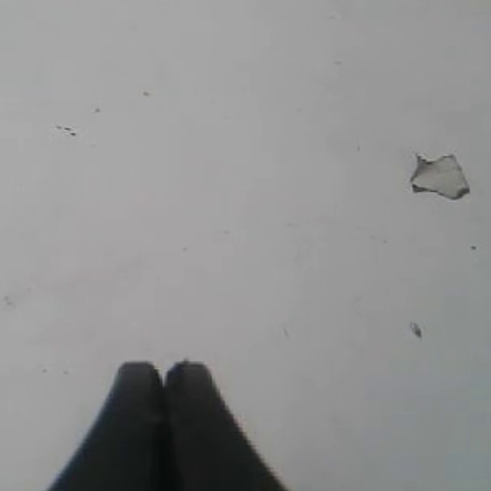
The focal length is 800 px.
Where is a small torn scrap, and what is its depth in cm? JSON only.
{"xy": [440, 176], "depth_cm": 29.7}
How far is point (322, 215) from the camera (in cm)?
28.5
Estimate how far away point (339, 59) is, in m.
0.341
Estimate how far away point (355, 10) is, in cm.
36.3
